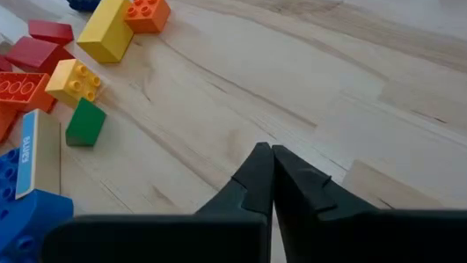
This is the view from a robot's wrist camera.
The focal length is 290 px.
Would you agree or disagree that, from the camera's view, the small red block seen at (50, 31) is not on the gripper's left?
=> disagree
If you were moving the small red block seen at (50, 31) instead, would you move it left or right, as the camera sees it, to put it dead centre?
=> right
